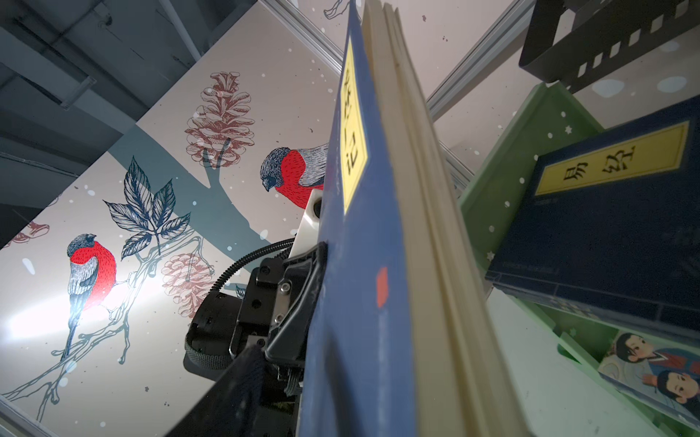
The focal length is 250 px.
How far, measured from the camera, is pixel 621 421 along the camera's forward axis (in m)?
0.32

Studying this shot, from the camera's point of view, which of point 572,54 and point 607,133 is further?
point 572,54

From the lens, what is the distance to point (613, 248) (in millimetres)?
149

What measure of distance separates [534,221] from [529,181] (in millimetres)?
50

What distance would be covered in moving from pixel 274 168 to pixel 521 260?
57.2cm

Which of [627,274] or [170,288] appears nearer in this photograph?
[627,274]

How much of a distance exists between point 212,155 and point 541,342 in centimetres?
80.6

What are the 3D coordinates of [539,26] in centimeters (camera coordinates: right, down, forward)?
(21.8, -20.1, 28.0)

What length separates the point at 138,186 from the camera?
22.78 inches

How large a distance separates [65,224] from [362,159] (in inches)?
30.84

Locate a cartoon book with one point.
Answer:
[651,374]

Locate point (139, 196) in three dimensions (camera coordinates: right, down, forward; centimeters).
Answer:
(-49.2, -4.1, 57.7)

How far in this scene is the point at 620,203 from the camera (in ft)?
0.52

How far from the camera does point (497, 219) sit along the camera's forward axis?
0.25m

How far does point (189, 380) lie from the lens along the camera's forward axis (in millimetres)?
559

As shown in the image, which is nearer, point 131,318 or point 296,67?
point 131,318

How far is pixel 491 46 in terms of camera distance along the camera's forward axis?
1.262 feet

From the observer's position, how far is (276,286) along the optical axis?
7.54 inches
